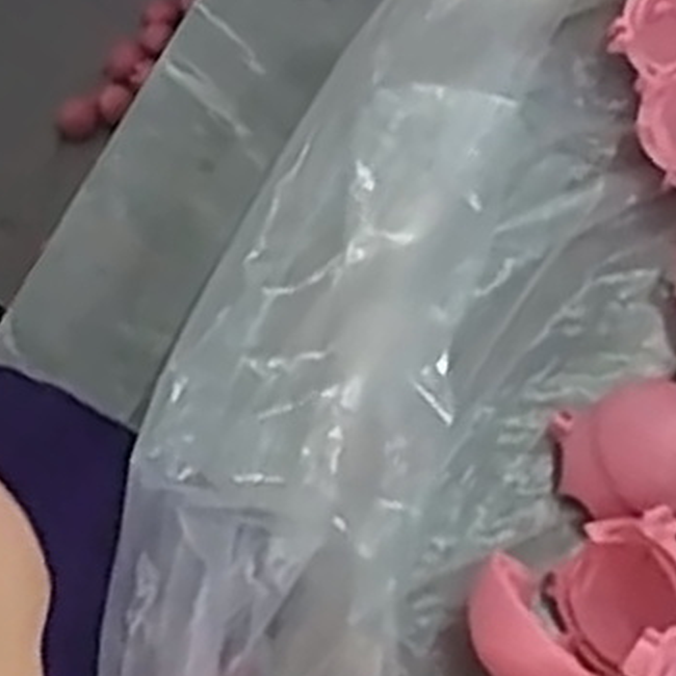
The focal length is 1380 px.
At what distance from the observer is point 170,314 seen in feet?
0.98

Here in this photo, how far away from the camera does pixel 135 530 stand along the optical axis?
0.782 feet

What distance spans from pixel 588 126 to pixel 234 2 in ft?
0.30

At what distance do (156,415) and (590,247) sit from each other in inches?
4.45

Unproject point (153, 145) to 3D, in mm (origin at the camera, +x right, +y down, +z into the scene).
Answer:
(-44, -45, 323)

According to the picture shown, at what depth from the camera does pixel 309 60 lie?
33.5cm

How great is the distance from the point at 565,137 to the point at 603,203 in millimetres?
20

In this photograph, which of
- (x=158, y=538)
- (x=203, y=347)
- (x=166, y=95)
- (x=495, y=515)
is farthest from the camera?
(x=166, y=95)

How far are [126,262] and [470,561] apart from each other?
9.6cm

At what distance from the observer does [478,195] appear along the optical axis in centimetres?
30.9

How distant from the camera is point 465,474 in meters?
0.29

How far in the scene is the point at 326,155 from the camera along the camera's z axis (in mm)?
288

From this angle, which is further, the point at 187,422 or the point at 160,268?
the point at 160,268

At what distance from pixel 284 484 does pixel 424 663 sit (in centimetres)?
5.0

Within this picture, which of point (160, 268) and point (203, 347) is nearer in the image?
point (203, 347)

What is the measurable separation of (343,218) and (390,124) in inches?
1.12

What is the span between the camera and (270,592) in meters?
0.25

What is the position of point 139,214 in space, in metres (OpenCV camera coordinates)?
(-0.044, -0.028, 0.307)

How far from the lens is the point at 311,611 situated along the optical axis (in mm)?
271

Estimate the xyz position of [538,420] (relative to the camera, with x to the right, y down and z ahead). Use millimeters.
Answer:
(41, 17, 299)

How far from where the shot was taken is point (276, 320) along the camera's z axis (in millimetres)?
270

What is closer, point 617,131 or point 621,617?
point 621,617

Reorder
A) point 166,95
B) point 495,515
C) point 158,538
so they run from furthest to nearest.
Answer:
point 166,95, point 495,515, point 158,538
